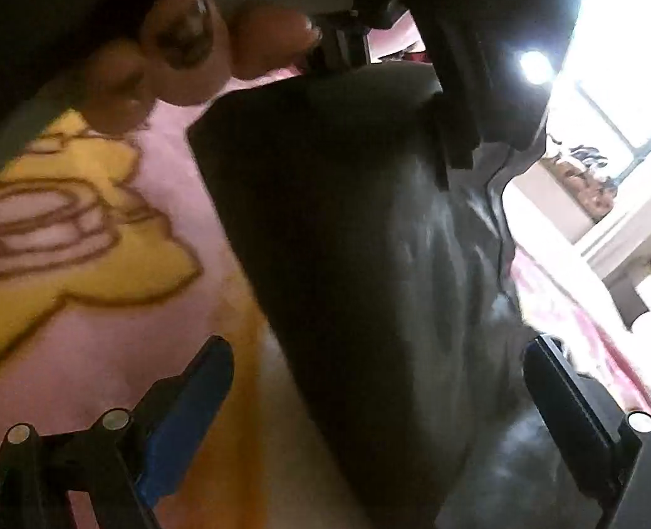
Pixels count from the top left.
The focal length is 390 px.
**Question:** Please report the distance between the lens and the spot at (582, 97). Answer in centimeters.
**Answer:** The depth of the spot at (582, 97) is 247 centimetres.

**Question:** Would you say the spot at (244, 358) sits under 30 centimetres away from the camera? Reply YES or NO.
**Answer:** YES

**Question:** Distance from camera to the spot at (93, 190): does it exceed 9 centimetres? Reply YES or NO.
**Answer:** YES

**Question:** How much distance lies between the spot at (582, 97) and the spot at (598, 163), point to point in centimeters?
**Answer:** The Euclidean distance from the spot at (582, 97) to the spot at (598, 163) measures 69 centimetres.

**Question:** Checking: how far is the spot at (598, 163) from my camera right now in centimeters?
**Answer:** The distance from the camera to the spot at (598, 163) is 227 centimetres.

